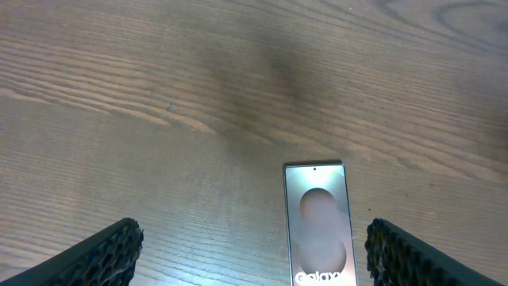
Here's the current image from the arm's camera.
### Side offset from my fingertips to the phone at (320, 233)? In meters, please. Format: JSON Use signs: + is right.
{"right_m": 0.076}

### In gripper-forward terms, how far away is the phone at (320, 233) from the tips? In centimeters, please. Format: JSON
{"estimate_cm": 15.5}

